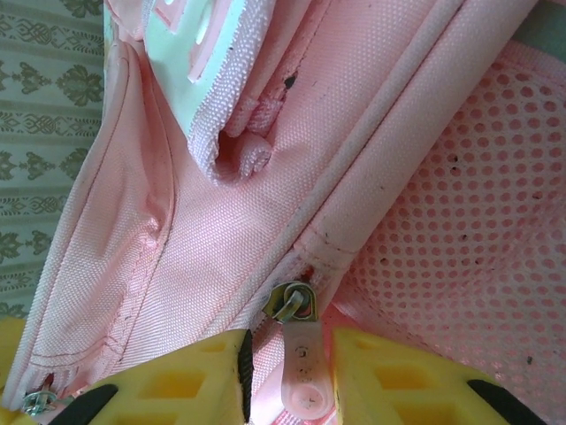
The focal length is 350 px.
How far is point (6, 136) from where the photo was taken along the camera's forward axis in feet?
1.806

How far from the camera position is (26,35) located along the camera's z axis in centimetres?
53.1

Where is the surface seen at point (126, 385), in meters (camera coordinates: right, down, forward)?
(-0.029, 0.032, 0.063)

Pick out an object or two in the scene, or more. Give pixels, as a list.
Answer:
- mesh panel [461,204]

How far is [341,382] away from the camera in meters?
0.075

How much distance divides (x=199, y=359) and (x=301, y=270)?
0.098 ft

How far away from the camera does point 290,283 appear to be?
0.082 metres

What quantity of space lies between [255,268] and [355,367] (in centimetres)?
3.3

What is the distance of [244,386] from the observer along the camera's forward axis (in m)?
0.082

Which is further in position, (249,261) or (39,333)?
(39,333)

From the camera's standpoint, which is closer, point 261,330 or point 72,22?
point 261,330

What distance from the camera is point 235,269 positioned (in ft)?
0.300

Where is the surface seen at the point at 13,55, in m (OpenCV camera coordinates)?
(-0.420, -0.242, 0.528)

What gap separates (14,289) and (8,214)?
141 mm

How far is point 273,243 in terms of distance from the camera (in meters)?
0.083

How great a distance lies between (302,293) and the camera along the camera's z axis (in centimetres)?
8.2

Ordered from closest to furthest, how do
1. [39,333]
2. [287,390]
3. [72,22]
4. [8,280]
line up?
[287,390], [39,333], [72,22], [8,280]

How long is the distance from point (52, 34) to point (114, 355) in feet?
2.053
